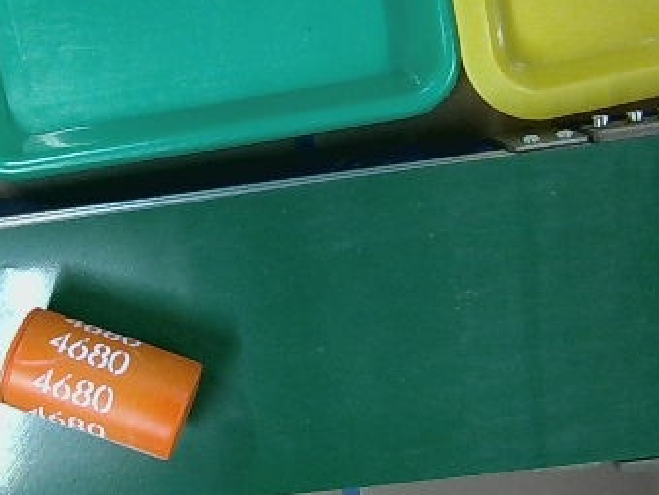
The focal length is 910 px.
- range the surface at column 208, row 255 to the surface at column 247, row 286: 0.9 in.
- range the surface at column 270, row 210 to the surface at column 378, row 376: 3.6 in.
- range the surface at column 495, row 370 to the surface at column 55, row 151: 9.4 in.
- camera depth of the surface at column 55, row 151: 17.8 in.
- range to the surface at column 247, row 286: 16.3 in.
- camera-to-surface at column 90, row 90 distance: 18.1 in.
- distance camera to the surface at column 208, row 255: 16.2 in.
